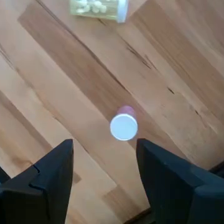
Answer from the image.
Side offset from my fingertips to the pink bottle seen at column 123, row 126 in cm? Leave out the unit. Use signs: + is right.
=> 2.3
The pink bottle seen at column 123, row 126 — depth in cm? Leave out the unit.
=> 20.0
